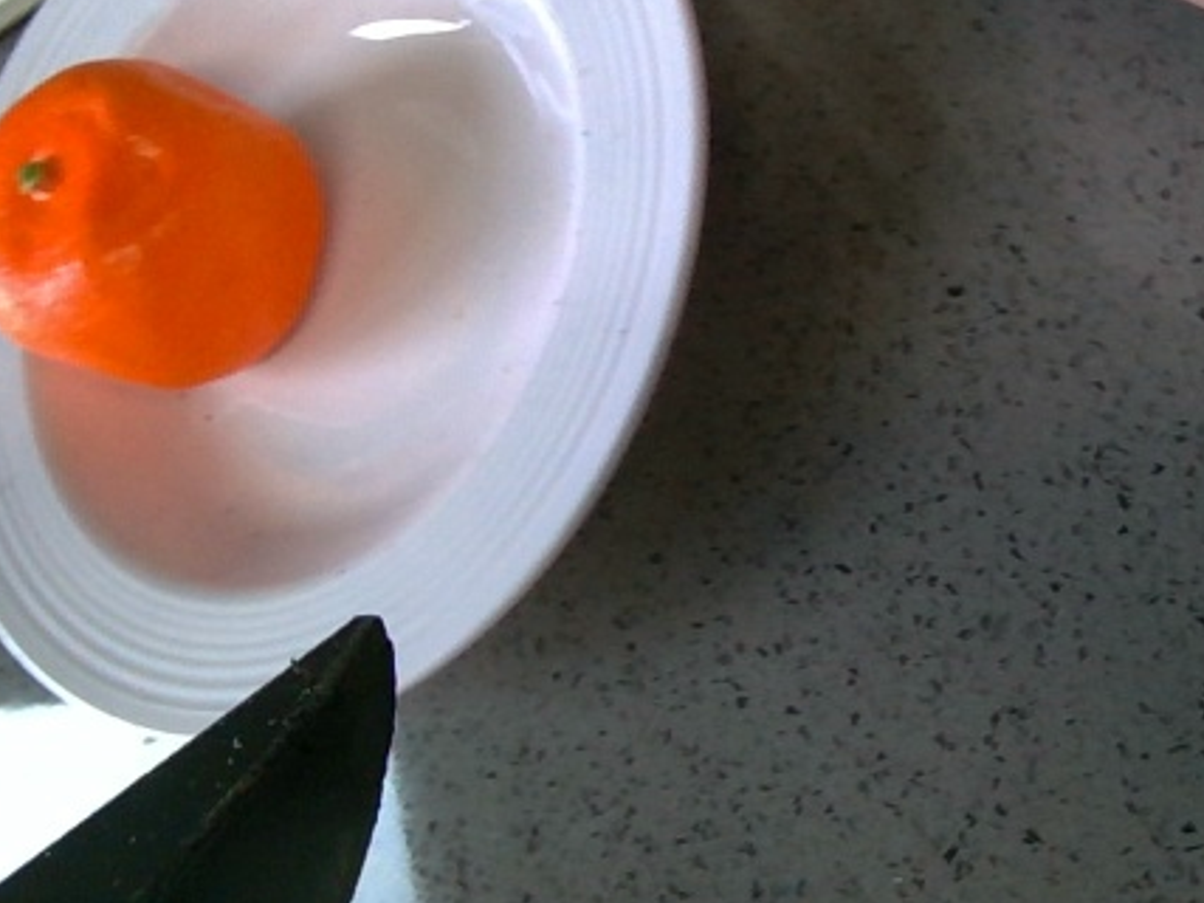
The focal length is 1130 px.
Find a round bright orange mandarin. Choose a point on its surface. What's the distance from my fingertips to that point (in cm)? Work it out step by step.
Where the fingertips would meet: pixel (855, 655), depth ≈ 10.0 cm
Round bright orange mandarin: pixel (142, 204), depth ≈ 23.1 cm
Ahead = object depth − fingertip depth = 23.1 − 10.0 = 13.1 cm
Right of the fingertips ≈ -13.7 cm
Down from the fingertips ≈ -6.4 cm
Distance = √(ahead² + right² + down²) = √(13.1² + (-13.7)² + (-6.4)²) = 20.0 cm
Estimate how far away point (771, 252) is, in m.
0.234
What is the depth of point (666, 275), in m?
0.201
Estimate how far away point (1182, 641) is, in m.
0.188
